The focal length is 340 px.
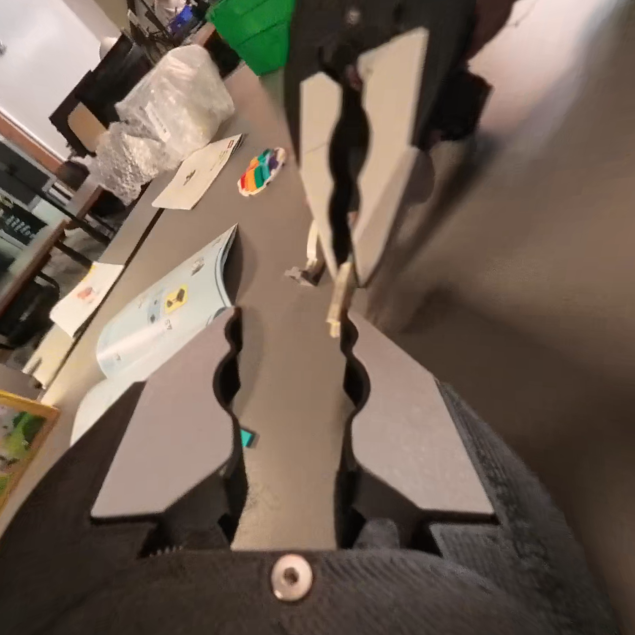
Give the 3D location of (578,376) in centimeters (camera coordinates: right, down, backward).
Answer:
(9.2, 2.2, -12.6)

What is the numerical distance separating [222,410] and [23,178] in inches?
89.10

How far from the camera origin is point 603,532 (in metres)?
0.101

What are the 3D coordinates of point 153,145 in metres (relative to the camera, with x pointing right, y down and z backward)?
(-0.290, -0.296, -0.604)

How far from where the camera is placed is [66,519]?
5.5 cm

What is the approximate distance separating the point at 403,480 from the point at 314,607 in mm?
30

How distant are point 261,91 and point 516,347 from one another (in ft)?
1.863

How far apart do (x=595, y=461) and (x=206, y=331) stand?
132 mm

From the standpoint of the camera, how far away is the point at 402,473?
68mm

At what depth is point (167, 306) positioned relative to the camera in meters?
0.301

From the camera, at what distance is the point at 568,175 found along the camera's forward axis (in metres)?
0.174

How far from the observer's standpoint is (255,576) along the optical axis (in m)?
0.046

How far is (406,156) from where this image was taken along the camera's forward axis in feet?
0.506

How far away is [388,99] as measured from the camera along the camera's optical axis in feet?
0.511

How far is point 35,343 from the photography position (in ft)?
8.046

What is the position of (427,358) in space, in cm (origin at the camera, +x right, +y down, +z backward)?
(5.0, 2.0, -16.0)

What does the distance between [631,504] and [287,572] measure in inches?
4.35

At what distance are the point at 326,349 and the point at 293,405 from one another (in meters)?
0.037
